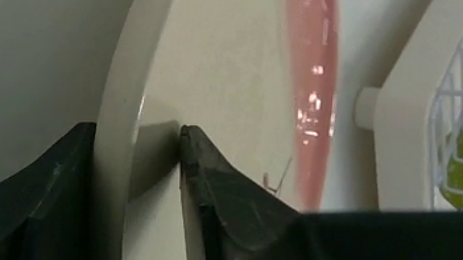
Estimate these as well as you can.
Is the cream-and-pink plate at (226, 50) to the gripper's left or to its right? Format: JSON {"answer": "right"}
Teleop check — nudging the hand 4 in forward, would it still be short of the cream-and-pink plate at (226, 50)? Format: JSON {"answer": false}
